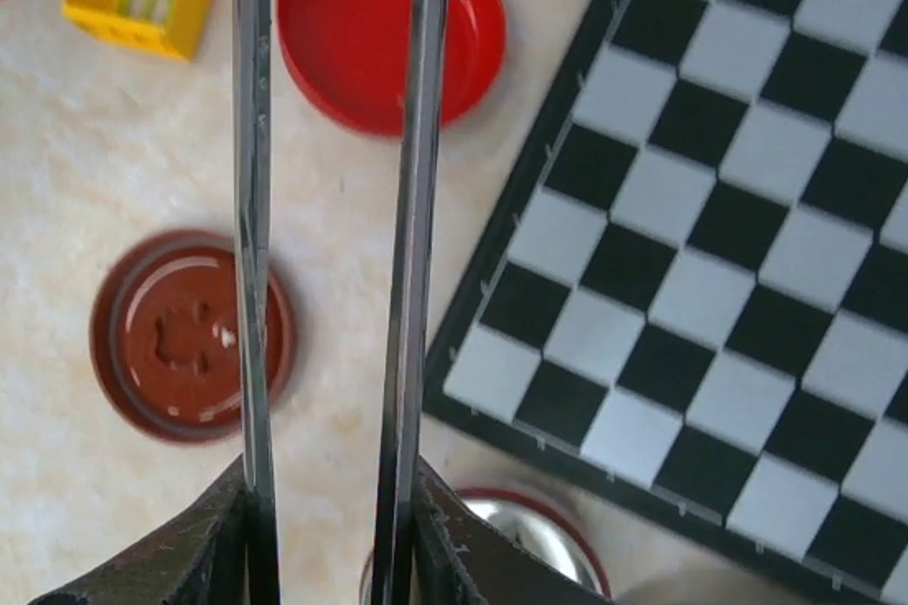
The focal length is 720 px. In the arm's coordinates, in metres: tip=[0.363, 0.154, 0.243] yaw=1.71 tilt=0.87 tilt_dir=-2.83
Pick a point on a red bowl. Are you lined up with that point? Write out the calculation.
Red bowl: at (343, 2)
Going straight down, the gripper lands at: (421, 400)
Offset right in the image ≈ -0.040 m
Offset up in the image ≈ 0.197 m
Image right, in the arm's axes = (cos(yaw), sin(yaw)) = (cos(1.71), sin(1.71)) = (-0.139, 0.990)
Image up, in the arm's axes = (-sin(yaw), cos(yaw)) = (-0.990, -0.139)
Move = offset right × image right + offset up × image up = -0.040 × (-0.139, 0.990) + 0.197 × (-0.990, -0.139) = (-0.189, -0.067) m
Target = tip + move = (0.363, 0.154) + (-0.189, -0.067) = (0.174, 0.087) m
Length of the move = √((-0.189)² + (-0.067)²) = 0.201 m
Lined up (within 0.02 m)? 0.201 ≥ 0.02, so no
